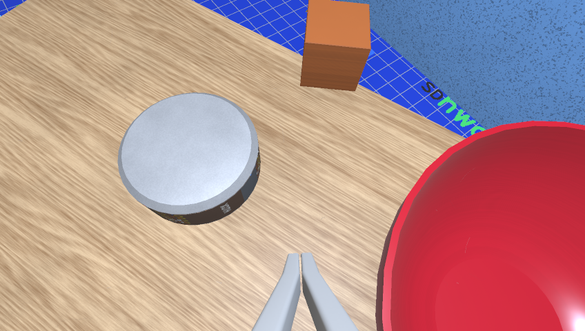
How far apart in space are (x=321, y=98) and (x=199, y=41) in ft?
0.40

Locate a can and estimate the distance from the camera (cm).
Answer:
(190,158), 17.3 cm

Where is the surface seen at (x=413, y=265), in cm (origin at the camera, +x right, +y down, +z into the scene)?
(7.2, 5.9, 17.2)

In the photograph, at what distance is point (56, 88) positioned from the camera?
23.0cm

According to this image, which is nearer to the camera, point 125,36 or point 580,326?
point 580,326

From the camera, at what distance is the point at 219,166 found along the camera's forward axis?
171mm

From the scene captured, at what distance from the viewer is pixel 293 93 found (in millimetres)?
240

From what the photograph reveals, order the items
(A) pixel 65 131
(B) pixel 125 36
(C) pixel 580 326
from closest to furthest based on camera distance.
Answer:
(C) pixel 580 326, (A) pixel 65 131, (B) pixel 125 36

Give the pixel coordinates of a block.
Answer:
(335, 44)

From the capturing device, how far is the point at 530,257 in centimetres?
18.5

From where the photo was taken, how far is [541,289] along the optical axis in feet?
0.59

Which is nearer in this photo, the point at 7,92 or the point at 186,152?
the point at 186,152

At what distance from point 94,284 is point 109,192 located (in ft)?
0.19

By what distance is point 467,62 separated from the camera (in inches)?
21.26

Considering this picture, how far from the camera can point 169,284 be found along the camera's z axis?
0.18 m

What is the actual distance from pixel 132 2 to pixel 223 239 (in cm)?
24.6

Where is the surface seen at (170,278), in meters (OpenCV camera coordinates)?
(-0.075, 0.069, 0.177)

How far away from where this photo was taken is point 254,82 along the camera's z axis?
243mm

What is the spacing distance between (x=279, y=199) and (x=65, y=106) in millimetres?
182
